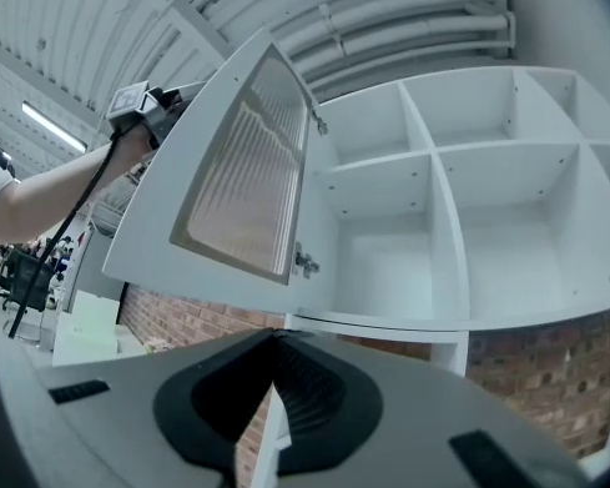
### From where this photo was taken, how far away is the spot at pixel [106, 176], in cm? Digits only.
17.9

### Based on this photo, what's the distance between the spot at pixel [106, 176] and the spot at pixel [248, 61], in cm? Digits only.
32.7

### depth from camera for the spot at pixel [248, 61]
Give it in cm. Digits only.
25.7

